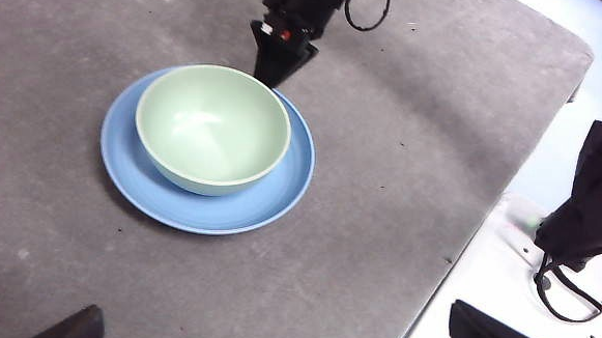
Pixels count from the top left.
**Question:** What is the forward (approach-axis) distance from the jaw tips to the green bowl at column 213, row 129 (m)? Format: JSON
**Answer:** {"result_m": 0.397}

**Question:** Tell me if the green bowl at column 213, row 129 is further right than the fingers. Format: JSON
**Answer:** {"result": false}

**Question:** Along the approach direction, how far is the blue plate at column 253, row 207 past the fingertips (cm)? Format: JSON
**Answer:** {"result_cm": 33.1}

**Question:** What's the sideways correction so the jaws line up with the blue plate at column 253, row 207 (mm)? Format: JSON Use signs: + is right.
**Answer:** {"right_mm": -26}

